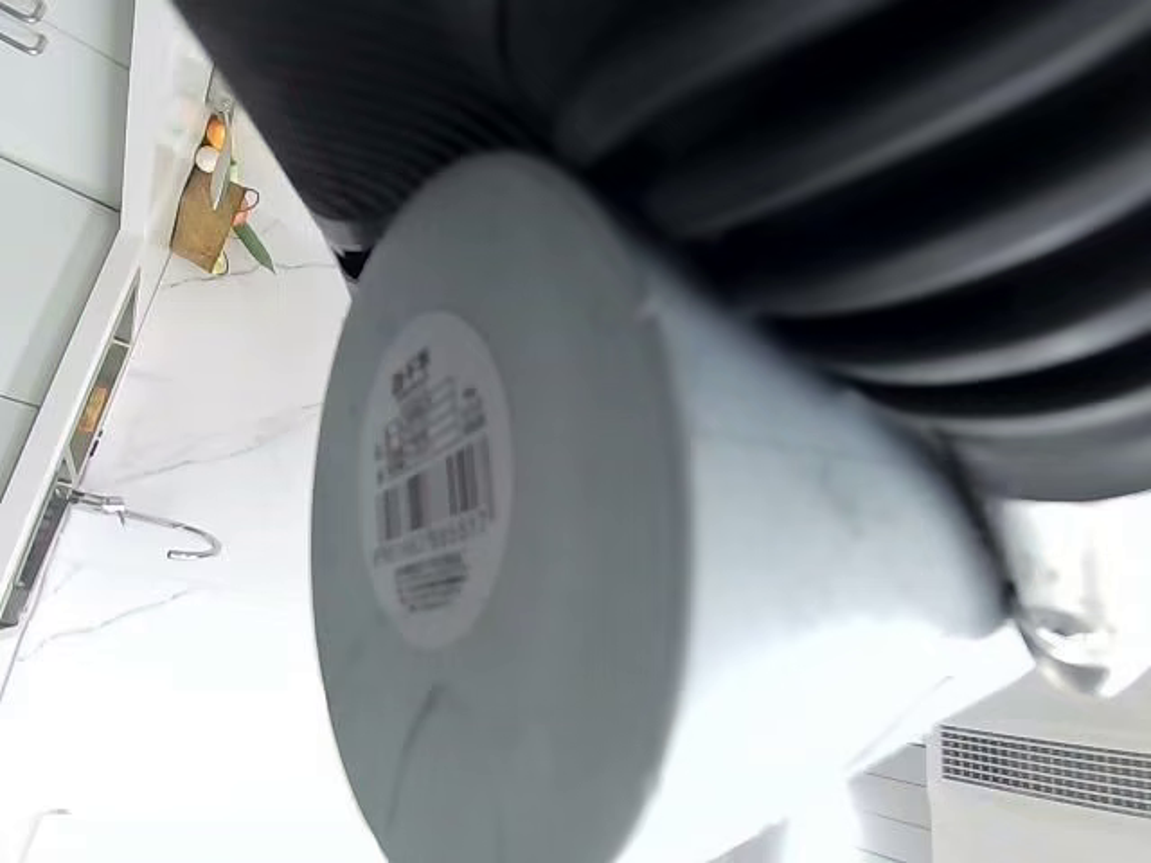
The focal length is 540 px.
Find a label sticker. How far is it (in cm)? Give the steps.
Location: (437, 435)
Opposite edges: (437, 313), (437, 646)
Size in the image = 646 - 313 = 333 px
True size: about 4.5 cm
Distance from the camera = focal length * true size / size in the image = 540 * 4.5 / 333 = 7.3 cm
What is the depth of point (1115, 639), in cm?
6.9
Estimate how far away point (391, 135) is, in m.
0.071
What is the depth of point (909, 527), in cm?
6.4
